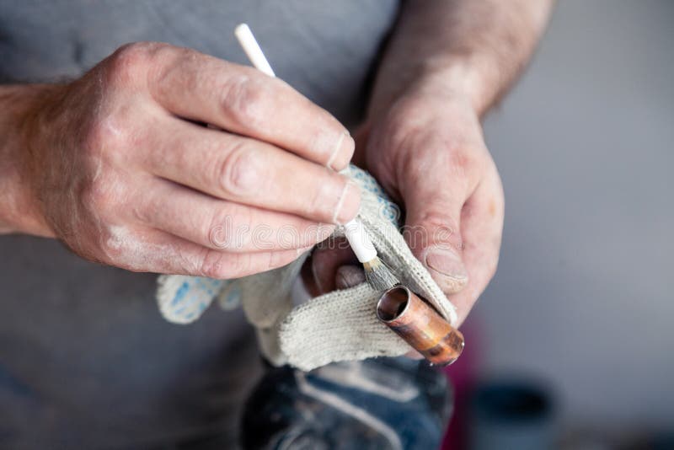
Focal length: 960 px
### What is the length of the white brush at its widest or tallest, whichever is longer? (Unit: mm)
133

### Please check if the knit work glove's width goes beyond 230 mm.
no

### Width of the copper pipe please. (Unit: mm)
18

